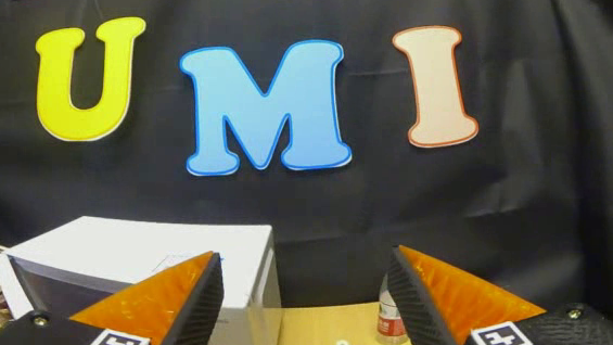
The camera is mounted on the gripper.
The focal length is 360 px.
viewer distance to the surface at <520, 265>: 72 cm.
the surface at <141, 316> depth (from camera): 10 cm.
closest between the surface at <66, 285> and the surface at <511, 169>: The surface at <66, 285>.
camera-to-surface at <132, 153> distance: 68 cm.
true distance the surface at <511, 169> to the surface at <132, 153>: 84 cm.
the surface at <423, 165> z distance from camera: 71 cm.
